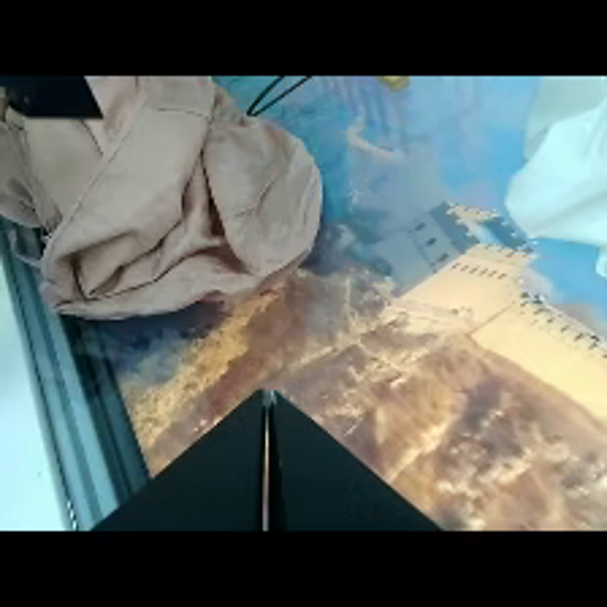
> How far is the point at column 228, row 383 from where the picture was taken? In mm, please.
520 mm
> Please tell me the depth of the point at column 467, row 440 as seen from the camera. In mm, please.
423 mm
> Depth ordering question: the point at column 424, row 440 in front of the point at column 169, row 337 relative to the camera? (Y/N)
Y
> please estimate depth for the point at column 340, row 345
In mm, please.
502 mm
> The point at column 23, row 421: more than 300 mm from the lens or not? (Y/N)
Y
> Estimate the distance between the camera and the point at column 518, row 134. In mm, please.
561 mm
